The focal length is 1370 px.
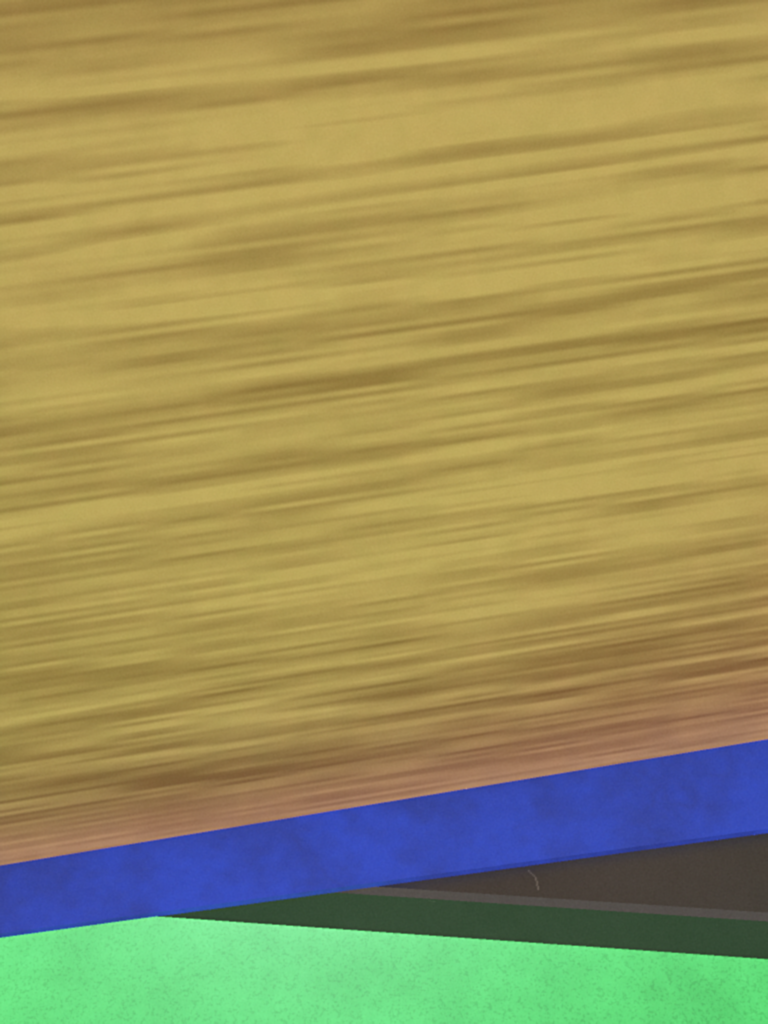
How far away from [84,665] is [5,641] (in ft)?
0.083

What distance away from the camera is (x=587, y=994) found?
3.757 feet

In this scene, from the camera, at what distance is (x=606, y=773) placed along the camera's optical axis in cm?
49.0

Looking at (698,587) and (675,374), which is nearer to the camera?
(675,374)

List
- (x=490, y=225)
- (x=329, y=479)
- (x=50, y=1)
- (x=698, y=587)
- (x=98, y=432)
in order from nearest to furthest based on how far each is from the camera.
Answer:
(x=50, y=1) → (x=490, y=225) → (x=98, y=432) → (x=329, y=479) → (x=698, y=587)

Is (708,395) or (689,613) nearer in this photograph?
(708,395)

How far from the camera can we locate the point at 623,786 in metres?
0.485

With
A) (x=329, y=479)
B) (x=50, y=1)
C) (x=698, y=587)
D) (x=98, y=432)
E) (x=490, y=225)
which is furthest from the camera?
(x=698, y=587)

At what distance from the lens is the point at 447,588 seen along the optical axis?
419 millimetres

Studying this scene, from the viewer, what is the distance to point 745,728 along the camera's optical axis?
0.491 meters

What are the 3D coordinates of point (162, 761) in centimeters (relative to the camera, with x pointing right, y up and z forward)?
(-7.3, -8.2, 45.2)

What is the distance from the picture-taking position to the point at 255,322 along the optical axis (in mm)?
345

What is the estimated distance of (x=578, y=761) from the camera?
1.602 ft

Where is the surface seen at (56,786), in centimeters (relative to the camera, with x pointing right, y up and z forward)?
(-10.8, -9.0, 45.1)

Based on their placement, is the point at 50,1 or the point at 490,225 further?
the point at 490,225

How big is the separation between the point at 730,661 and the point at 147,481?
212 millimetres

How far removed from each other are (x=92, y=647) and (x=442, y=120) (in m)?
0.191

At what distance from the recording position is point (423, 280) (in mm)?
345

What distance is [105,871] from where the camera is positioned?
470 millimetres

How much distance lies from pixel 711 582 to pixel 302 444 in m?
0.147

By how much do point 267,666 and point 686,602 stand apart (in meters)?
0.136

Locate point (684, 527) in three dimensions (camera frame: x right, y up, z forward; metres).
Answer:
(0.092, -0.005, 0.418)

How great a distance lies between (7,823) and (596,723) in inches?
7.99
